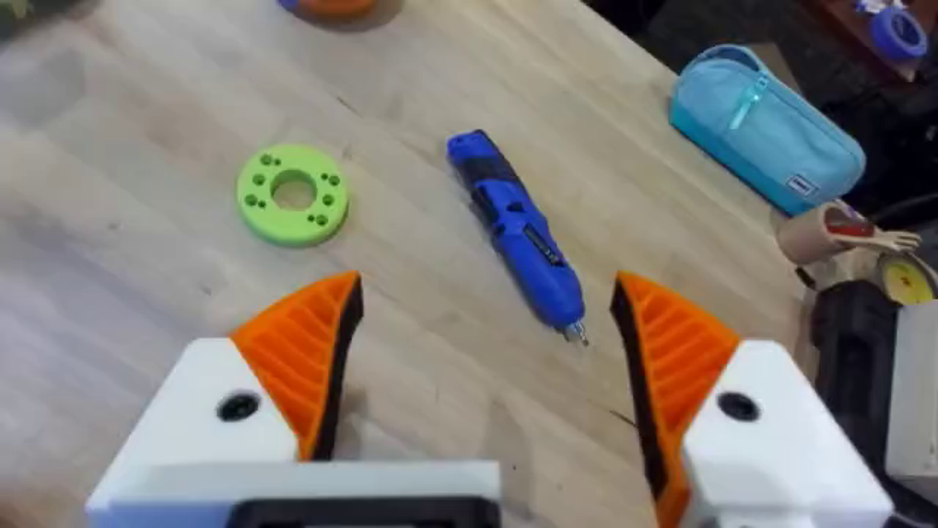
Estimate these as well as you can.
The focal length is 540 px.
### how long is the screwdriver actually, not in the image
A) 0.230 metres
B) 0.145 metres
C) 0.364 metres
A) 0.230 metres

### gripper aperture needed for the screwdriver?
A) 0.097 metres
B) 0.052 metres
C) 0.028 metres
D) 0.183 metres
B) 0.052 metres

### What is the depth value of the light-blue pouch?
A) 1.102 metres
B) 0.604 metres
B) 0.604 metres

